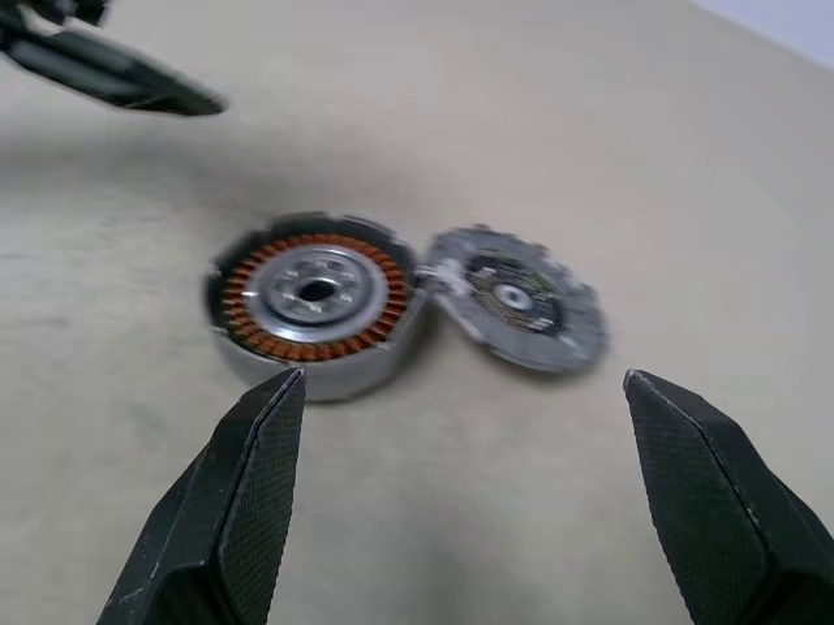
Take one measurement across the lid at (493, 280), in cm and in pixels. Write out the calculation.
Physical size ≈ 8.7 cm
Edge pixels: (442, 235), (589, 363)
Apparent size = sqrt((589 - 442)^2 + (363 - 235)^2) = 195 px
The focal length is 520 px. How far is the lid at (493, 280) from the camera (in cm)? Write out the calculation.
Depth = focal length * physical size / apparent size = 520 * 8.7 / 195 = 23.2 cm
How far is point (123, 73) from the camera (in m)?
0.201
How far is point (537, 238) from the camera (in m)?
0.285
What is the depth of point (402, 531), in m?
0.164
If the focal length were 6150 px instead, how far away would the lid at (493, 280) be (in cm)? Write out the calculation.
Depth = focal length * physical size / apparent size = 6150 * 8.7 / 195 = 274.4 cm
